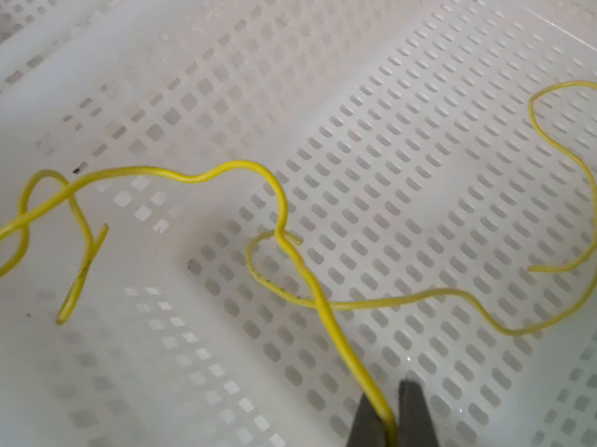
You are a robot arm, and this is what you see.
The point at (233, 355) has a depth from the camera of 0.233 metres.
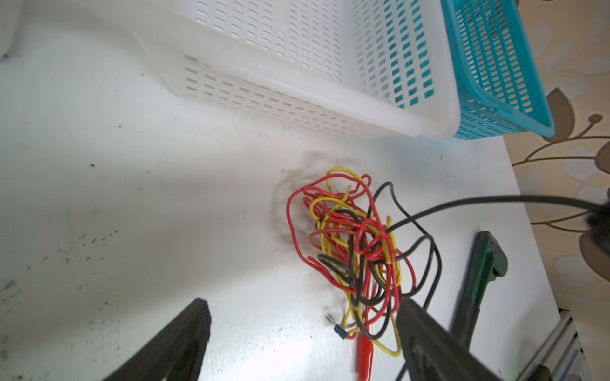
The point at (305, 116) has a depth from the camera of 0.181 metres.
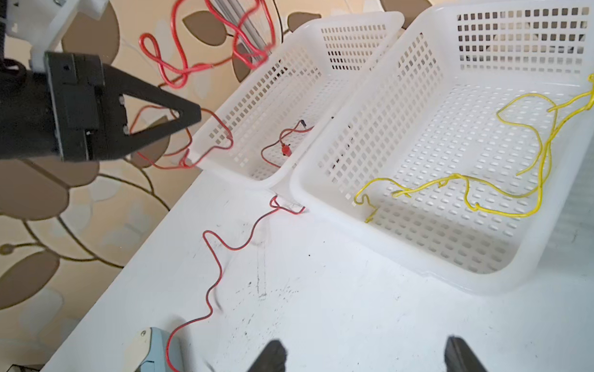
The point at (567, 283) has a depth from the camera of 0.248 metres.
